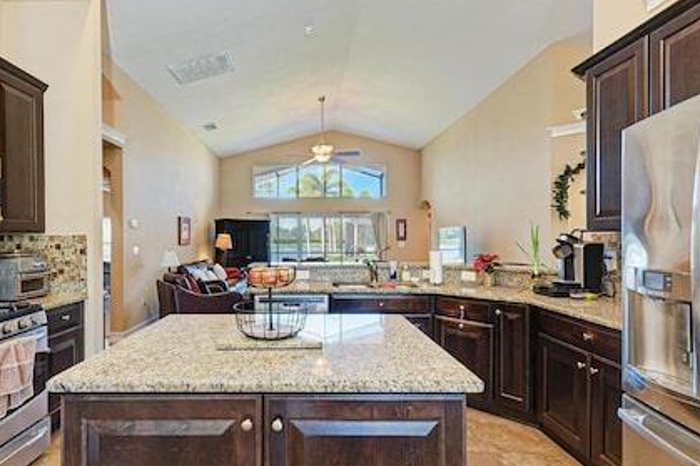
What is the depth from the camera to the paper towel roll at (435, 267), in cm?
408.6
